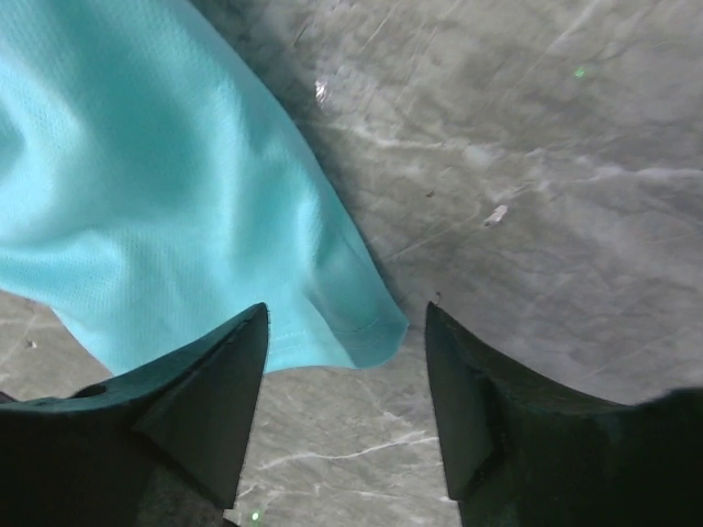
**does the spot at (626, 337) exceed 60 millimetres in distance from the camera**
yes

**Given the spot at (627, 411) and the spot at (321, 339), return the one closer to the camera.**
the spot at (627, 411)

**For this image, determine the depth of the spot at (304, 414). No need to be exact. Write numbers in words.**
two hundred nine millimetres

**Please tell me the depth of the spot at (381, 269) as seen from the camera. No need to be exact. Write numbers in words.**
one hundred fifty-five millimetres

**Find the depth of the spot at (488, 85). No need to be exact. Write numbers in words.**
one hundred sixteen millimetres

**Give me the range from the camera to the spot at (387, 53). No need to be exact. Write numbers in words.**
one hundred nineteen millimetres

